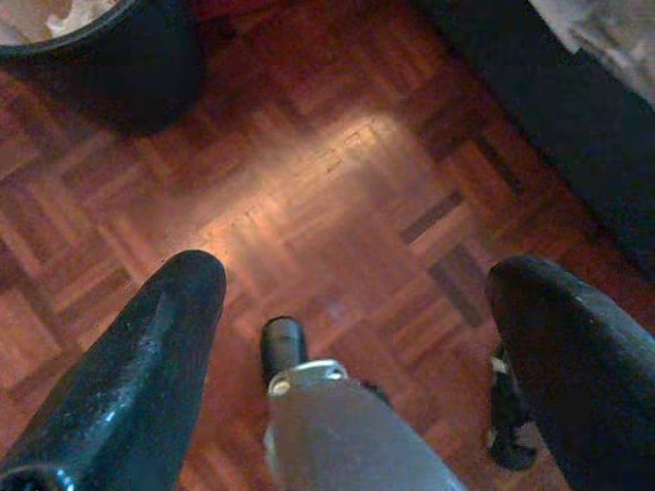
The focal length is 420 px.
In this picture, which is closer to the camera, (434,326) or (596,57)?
(596,57)

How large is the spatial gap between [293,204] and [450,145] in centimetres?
27.2

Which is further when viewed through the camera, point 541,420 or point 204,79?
point 204,79

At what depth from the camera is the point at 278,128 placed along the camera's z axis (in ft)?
2.160

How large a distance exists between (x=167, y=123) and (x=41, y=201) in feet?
0.758

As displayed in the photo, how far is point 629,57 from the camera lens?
1.426 ft

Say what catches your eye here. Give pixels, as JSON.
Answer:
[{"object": "bin", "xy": [124, 62]}]

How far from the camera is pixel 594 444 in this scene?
6.5 centimetres

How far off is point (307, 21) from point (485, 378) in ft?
2.100

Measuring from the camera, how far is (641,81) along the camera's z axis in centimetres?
43.9

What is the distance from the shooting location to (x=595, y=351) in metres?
0.065

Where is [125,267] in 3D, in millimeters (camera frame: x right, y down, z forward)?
(-310, 32, 630)

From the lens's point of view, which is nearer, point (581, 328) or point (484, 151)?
point (581, 328)

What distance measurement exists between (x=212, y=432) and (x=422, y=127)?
575 millimetres

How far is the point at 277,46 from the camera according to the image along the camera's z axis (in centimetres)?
66.9

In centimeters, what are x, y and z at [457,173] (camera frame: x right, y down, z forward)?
(21.0, -11.8, 66.3)

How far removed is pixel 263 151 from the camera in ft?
2.147

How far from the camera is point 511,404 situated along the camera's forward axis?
24.38 inches
